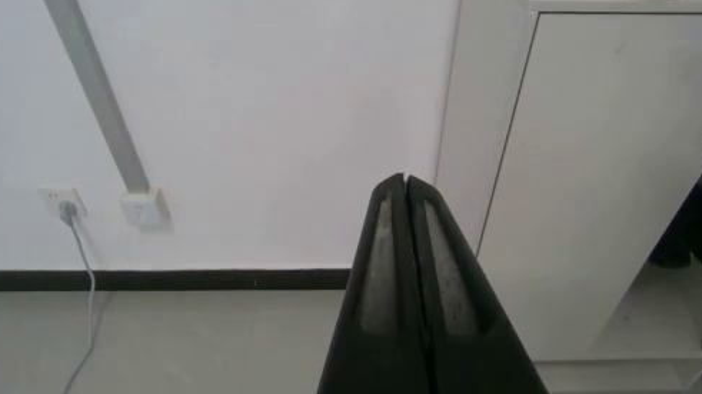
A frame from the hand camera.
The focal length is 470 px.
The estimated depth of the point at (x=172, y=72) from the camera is 692 millimetres.
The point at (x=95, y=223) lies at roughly 868 millimetres from the camera.
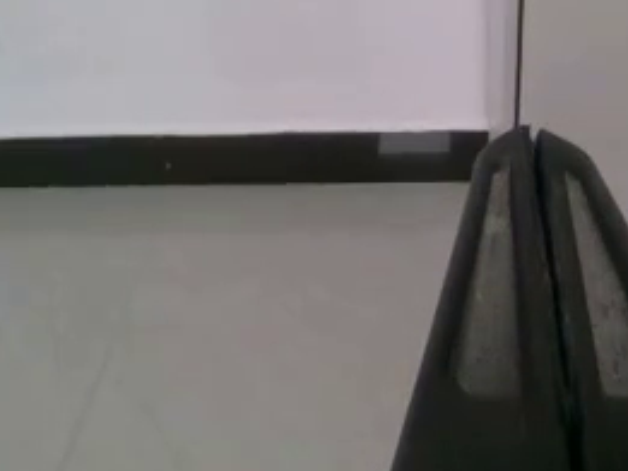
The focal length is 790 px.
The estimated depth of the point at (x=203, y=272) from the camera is 810 millimetres.
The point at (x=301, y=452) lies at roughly 662 millimetres from the camera.
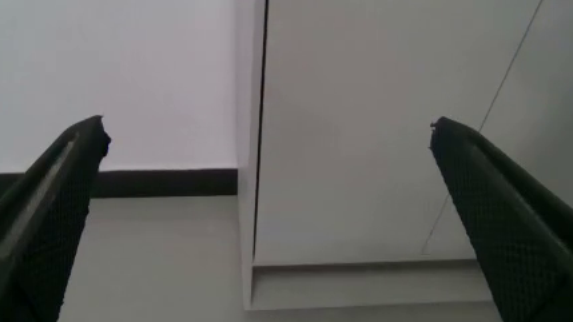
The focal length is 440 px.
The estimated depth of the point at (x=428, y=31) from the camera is 384 millimetres.
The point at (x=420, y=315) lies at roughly 710 millimetres from the camera.
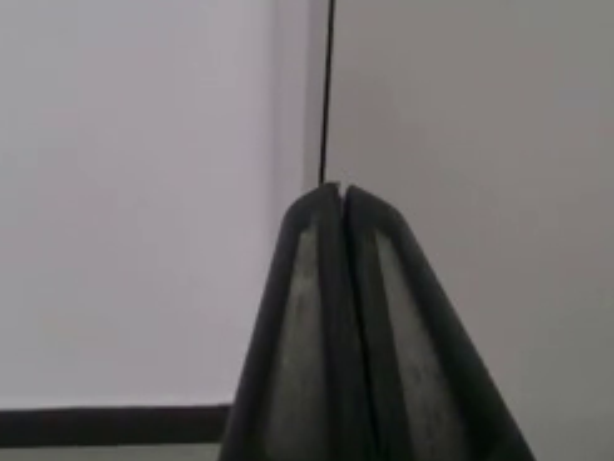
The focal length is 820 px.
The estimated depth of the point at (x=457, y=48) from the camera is 376 millimetres.
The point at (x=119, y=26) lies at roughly 630 millimetres from the camera.
